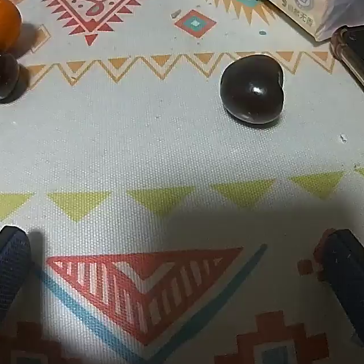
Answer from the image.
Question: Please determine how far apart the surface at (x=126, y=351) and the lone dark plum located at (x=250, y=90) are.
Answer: 10 centimetres

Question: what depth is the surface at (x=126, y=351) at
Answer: 10 centimetres

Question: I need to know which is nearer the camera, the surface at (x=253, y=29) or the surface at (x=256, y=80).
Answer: The surface at (x=256, y=80)

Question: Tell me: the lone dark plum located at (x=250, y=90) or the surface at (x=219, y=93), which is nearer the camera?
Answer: The lone dark plum located at (x=250, y=90)

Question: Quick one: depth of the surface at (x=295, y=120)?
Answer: 15 centimetres

